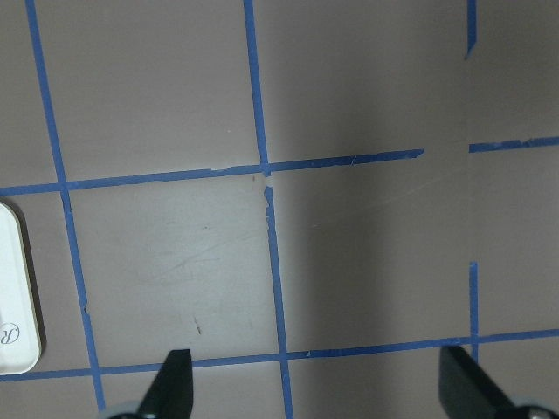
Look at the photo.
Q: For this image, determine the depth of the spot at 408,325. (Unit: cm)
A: 50.8
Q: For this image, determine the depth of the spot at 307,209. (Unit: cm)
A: 48.4
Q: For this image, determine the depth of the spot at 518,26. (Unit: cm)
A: 44.9
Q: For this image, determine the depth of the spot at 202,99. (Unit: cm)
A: 46.3
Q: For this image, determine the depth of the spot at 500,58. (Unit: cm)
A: 45.5
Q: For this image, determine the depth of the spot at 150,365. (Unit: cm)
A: 51.8
